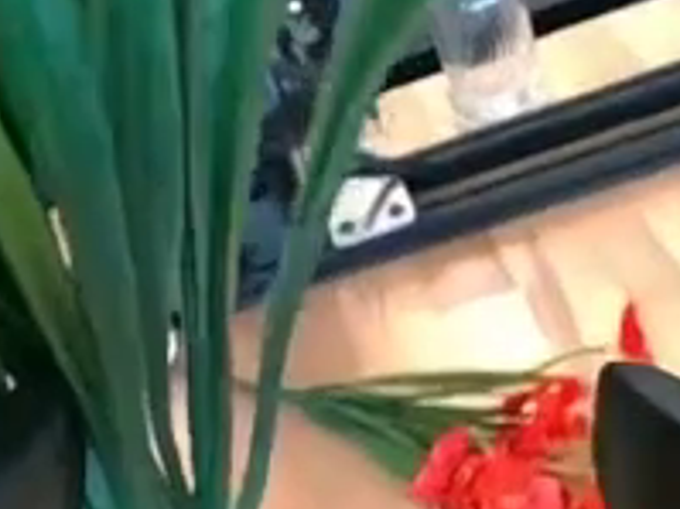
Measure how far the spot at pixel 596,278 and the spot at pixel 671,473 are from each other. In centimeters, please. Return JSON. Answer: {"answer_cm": 53.9}
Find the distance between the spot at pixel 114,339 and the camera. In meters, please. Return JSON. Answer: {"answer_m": 0.108}
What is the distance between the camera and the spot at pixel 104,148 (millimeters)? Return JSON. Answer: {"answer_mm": 100}
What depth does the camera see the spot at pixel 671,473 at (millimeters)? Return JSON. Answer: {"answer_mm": 93}
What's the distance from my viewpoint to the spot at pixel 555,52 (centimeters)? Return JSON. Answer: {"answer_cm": 81.6}
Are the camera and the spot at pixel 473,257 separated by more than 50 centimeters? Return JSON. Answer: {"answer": true}
